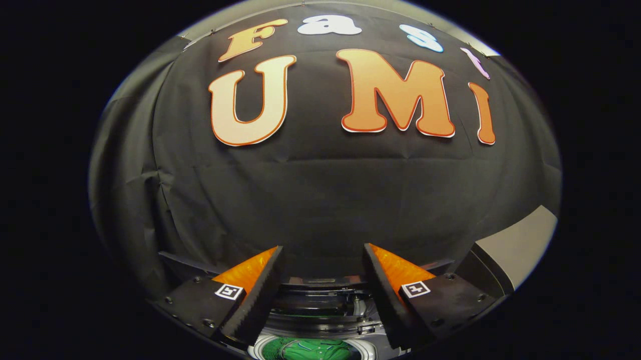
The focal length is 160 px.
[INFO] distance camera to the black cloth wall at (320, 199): 0.466 m
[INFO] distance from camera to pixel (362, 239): 0.502 m
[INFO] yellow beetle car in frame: nope
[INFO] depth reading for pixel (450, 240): 0.504 m
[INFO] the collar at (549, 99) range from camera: not found
